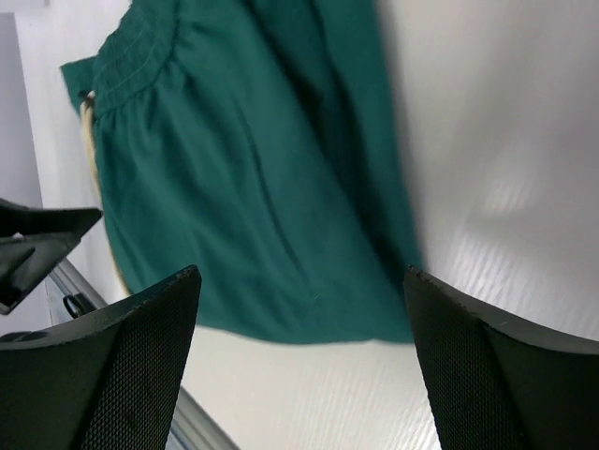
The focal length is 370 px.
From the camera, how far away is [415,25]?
0.188 m

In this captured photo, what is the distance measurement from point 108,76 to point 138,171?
8.7 centimetres

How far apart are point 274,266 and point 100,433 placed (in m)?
0.161

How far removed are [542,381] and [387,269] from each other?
5.30 inches

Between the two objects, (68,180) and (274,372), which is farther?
(68,180)

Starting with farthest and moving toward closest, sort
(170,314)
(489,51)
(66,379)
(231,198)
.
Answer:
(231,198), (489,51), (170,314), (66,379)

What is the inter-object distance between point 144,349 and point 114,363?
0.013 meters

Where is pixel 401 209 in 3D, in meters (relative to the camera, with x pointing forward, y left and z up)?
(0.194, -0.051, 0.010)

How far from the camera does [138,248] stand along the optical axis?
0.306m

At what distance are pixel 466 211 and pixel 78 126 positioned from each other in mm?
513

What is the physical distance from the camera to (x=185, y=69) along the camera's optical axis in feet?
0.813

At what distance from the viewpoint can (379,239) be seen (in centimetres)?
19.9

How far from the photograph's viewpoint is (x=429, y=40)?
18.6 centimetres

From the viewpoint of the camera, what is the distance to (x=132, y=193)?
30.9 centimetres

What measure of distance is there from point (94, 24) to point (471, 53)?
0.418 metres

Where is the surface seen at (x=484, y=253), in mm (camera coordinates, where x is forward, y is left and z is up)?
(190, -93, -13)

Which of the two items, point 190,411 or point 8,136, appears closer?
point 190,411

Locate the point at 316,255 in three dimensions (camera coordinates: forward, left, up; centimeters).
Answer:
(20.7, -0.6, -1.5)

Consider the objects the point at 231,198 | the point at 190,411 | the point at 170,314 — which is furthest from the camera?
the point at 190,411

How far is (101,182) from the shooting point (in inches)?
12.57

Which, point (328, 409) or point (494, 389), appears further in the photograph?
point (328, 409)

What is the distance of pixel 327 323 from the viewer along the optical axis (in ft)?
0.704

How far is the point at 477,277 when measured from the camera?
19.4cm
